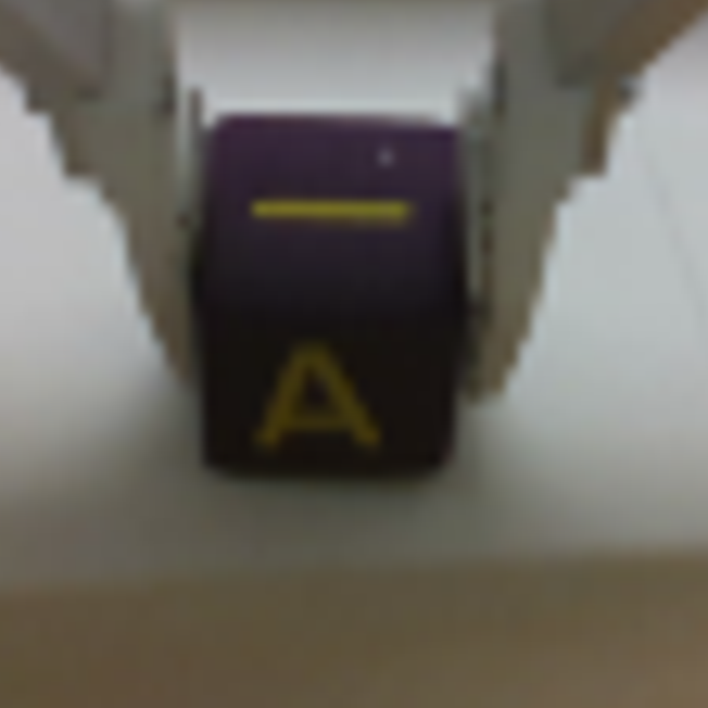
the purple block at <322, 309> depth value - 164 millimeters
the spot at pixel <309, 246> depth value - 169 millimeters
deeper object, the spot at pixel <676, 259> vs the spot at pixel <689, 575> - The spot at pixel <676, 259>
Euclidean the purple block at <322, 309>–the spot at pixel <676, 259> - 72 millimeters
camera range to the spot at pixel <18, 600> - 95 millimeters
3D dist the spot at pixel <94, 461> to the spot at pixel <18, 600> - 82 millimeters
straight-line distance the spot at pixel <689, 575> to the spot at pixel <689, 625> - 4 millimeters
